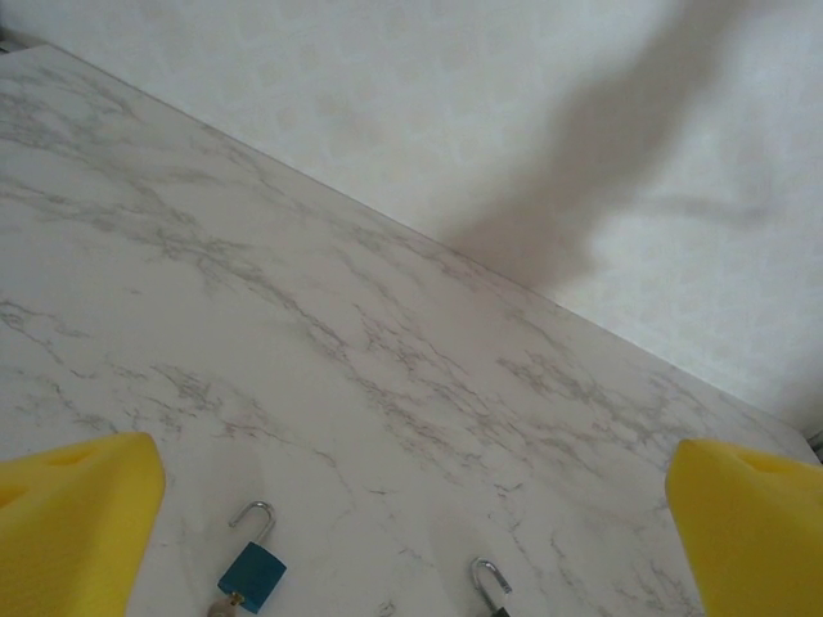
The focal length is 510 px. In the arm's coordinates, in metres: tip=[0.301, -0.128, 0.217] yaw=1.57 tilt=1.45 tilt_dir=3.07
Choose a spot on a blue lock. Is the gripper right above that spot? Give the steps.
Blue lock: pixel (251, 568)
Where the gripper would land: below the image
Offset right in the image ≈ 0.013 m
Offset up in the image ≈ 0.061 m
Image right, in the arm's axes = (cos(yaw), sin(yaw)) = (cos(1.57), sin(1.57)) = (0.001, 1.000)
Image up, in the arm's axes = (-sin(yaw), cos(yaw)) = (-1.000, 0.001)
Move = offset right * image right + offset up * image up = 0.013 * (0.001, 1.000) + 0.061 * (-1.000, 0.001) = (-0.061, 0.013) m
Goal = tip + move = (0.301, -0.128) + (-0.061, 0.013) = (0.240, -0.115) m
Distance to move = sqrt((-0.061)^2 + 0.013^2) = 0.062 m
Lined up (within 0.02 m)? 0.062 >= 0.02, so no
